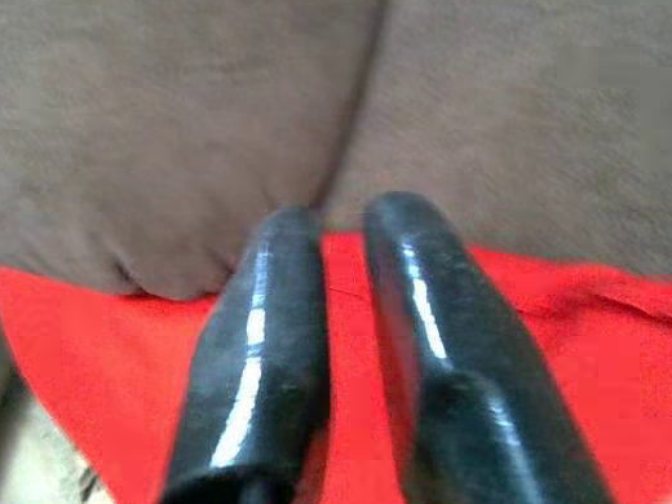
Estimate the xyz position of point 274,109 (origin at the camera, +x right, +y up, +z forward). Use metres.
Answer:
(-0.024, 0.056, 0.198)

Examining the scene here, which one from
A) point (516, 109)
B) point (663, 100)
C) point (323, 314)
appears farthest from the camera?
point (516, 109)

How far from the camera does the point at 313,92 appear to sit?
209mm

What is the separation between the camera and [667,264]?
0.168 m

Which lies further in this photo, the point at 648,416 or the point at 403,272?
the point at 648,416

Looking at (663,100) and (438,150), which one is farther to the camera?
(438,150)

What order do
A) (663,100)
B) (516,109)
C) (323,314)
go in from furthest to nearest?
(516,109) → (663,100) → (323,314)

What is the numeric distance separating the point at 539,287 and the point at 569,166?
43mm

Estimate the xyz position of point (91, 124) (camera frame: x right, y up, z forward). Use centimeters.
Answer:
(-8.4, 4.3, 17.0)

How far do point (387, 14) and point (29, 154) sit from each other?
0.154 meters

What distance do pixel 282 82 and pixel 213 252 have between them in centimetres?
7.1

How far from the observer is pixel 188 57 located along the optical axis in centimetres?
17.8

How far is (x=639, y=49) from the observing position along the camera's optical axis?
172 millimetres

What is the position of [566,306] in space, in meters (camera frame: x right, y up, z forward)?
(0.080, -0.019, 0.186)

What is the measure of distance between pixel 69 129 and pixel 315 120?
0.093m

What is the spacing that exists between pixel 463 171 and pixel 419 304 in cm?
14.8

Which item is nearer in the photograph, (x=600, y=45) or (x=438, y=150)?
(x=600, y=45)

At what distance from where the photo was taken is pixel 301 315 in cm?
6.4

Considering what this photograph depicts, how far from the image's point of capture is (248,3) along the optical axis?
0.185 meters

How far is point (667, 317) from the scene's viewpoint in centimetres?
16.9

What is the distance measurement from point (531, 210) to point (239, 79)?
11.6 centimetres

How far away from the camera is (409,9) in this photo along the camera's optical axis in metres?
0.218

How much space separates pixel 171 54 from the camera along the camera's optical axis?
0.576 ft
